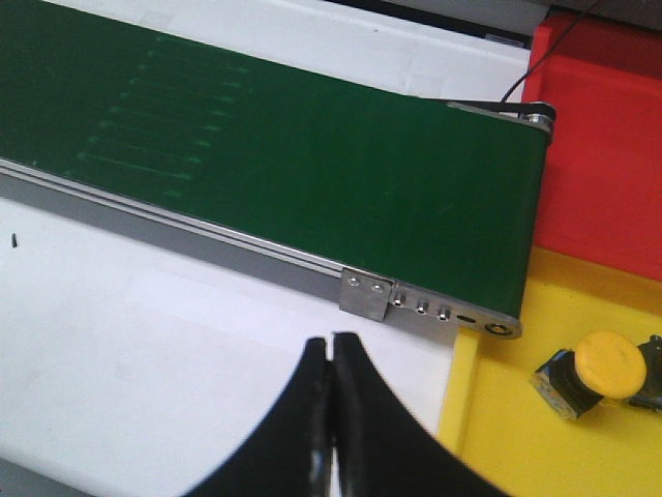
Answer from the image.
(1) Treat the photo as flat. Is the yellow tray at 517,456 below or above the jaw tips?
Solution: below
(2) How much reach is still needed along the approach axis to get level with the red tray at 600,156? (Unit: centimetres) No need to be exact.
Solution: 35
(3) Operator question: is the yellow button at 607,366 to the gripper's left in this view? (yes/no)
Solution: no
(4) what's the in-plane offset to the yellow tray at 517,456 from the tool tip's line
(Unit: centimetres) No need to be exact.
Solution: right: 12, then down: 18
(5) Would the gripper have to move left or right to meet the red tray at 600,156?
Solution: right
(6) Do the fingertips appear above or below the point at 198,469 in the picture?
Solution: above
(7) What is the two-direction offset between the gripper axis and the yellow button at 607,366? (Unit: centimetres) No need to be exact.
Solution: right: 15, then down: 10
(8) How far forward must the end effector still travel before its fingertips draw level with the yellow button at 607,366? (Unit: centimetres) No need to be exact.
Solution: 15
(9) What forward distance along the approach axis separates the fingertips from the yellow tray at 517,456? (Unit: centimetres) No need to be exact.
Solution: 17
